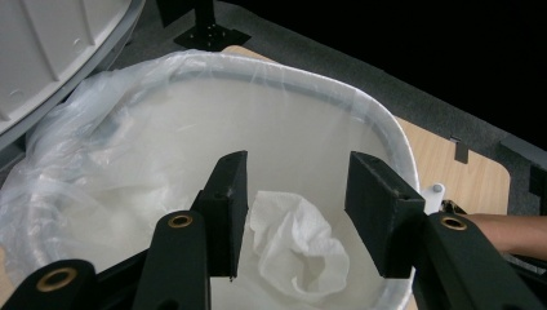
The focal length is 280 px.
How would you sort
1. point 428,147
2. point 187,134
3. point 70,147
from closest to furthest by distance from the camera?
1. point 70,147
2. point 187,134
3. point 428,147

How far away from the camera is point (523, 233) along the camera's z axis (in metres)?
0.30

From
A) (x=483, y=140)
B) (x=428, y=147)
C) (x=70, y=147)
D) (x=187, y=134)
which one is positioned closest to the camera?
(x=70, y=147)

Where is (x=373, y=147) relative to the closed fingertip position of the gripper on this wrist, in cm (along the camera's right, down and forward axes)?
(6.5, -1.3, 9.5)

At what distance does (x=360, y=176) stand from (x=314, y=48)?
1709 mm

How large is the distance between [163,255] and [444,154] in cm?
53.9

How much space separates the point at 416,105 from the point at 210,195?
1.63 meters

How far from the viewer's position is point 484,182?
1.510 feet

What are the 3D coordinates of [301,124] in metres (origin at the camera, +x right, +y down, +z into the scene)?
(0.023, -0.026, 0.235)

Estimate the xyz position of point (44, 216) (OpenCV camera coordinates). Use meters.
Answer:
(-0.111, 0.030, 0.134)

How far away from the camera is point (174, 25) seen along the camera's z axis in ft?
5.19

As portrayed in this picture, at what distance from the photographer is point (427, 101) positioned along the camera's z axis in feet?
4.94

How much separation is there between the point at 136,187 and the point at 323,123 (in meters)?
0.15

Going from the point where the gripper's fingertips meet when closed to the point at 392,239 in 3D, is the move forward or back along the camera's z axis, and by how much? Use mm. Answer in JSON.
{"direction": "back", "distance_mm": 39}

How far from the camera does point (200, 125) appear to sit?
0.25 meters

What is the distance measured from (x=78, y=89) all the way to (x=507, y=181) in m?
0.60

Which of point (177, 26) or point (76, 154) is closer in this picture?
point (76, 154)

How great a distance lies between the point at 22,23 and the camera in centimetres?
12.0

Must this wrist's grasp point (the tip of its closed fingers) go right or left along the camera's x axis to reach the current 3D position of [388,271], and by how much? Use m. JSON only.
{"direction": "right", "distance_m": 0.023}

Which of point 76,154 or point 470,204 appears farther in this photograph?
point 470,204

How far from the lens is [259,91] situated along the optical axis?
0.753 feet

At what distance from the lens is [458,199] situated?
43.8 centimetres

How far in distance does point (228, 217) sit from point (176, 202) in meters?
0.21

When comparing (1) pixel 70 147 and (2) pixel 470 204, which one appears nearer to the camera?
(1) pixel 70 147

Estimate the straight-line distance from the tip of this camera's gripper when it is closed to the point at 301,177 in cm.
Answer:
15.2

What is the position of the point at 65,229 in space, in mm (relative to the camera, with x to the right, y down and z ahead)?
(-102, 36, 135)

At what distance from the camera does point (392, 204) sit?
0.240 ft
